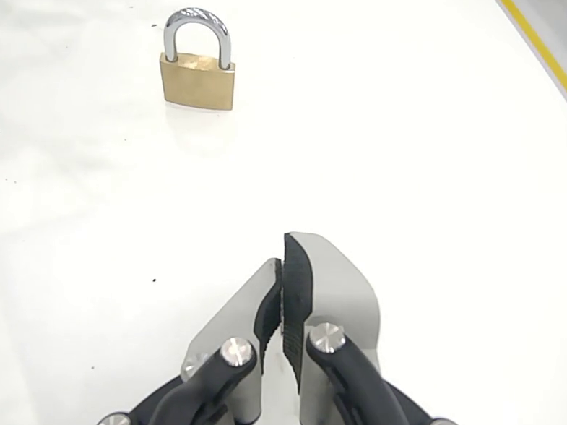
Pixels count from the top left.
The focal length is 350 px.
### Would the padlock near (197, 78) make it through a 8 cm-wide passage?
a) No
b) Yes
b

